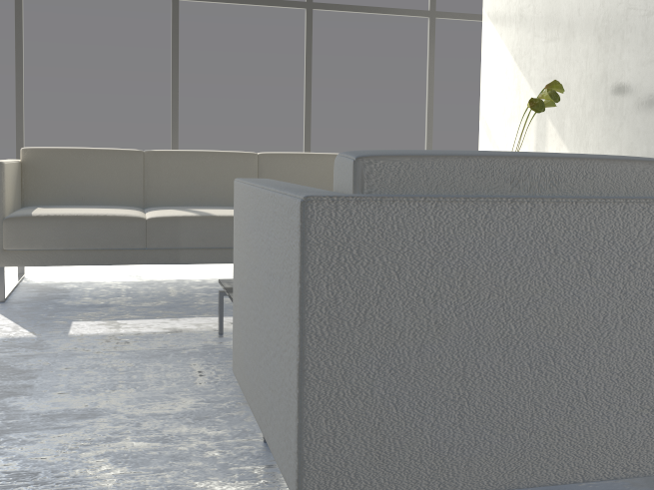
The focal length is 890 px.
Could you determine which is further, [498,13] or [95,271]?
[498,13]

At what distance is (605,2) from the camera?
13.8 ft

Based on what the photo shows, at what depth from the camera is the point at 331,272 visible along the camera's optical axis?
3.99ft

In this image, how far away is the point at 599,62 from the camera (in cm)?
428

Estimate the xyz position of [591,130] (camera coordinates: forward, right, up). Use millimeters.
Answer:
(4363, 1332, 578)

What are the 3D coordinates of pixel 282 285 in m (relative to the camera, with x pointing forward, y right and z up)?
(1.35, -0.07, -0.06)

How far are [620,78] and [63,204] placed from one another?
2.75 metres

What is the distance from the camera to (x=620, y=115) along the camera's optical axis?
13.4ft

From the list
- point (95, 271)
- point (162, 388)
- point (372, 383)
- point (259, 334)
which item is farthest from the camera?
point (95, 271)

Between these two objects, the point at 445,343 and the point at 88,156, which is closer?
the point at 445,343

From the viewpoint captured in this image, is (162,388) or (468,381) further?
(162,388)

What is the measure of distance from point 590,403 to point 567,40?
3.64 m

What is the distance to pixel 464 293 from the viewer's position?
126cm

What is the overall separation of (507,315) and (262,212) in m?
0.49

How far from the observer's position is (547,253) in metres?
1.28

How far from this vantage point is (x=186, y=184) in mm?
4517

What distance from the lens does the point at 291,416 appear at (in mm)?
1284

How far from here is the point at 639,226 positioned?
4.31 ft

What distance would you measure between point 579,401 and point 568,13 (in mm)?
3686

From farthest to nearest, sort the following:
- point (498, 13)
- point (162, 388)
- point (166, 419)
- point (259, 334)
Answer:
point (498, 13) → point (162, 388) → point (166, 419) → point (259, 334)

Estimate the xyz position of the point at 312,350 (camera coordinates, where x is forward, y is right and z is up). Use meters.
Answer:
(1.22, -0.02, -0.14)

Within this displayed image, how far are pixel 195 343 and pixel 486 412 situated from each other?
1893 millimetres

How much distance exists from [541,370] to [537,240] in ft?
0.64
